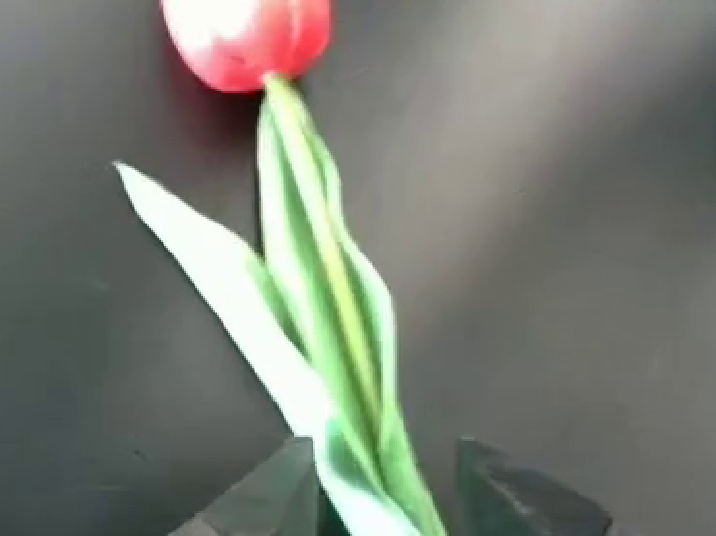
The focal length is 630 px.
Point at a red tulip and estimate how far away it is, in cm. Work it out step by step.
Pixel: (244, 39)
Opposite edges: (177, 46), (324, 46)
Size in the image = 324 − 177 = 147 px
Physical size ≈ 2.6 cm
Distance from the camera = focal length × physical size ÷ size in the image = 630 × 2.6 ÷ 147 = 11.1 cm
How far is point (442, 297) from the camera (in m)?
0.13
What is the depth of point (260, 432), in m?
0.11
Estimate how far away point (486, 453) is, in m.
0.10
